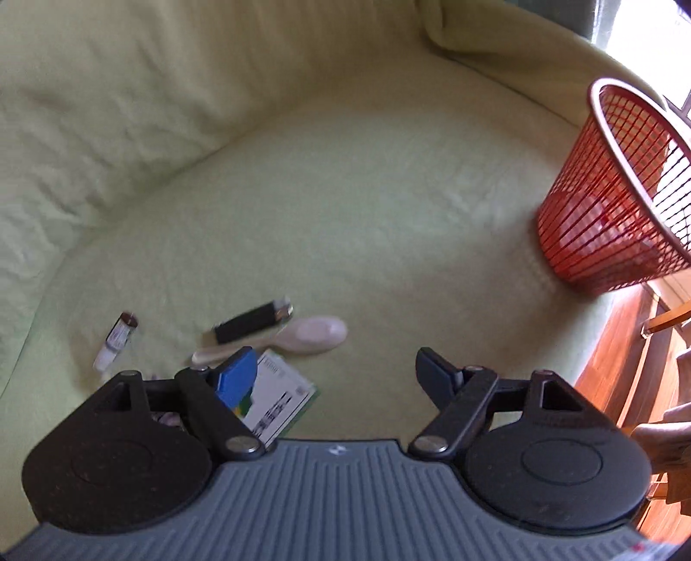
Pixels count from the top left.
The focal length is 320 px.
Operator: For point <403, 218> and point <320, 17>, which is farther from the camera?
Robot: Point <320, 17>
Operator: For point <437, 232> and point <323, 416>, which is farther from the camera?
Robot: Point <437, 232>
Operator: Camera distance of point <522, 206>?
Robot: Approx. 32 cm
